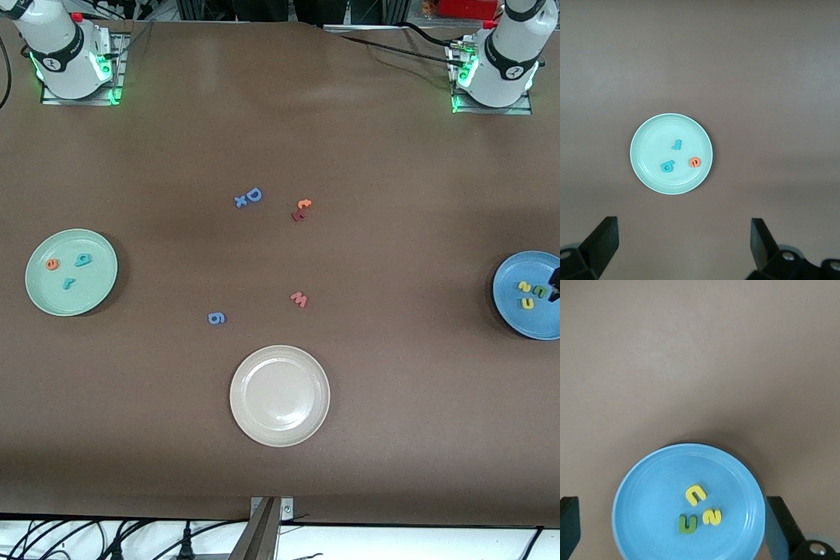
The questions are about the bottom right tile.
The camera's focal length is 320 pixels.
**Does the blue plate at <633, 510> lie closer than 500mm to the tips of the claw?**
Yep

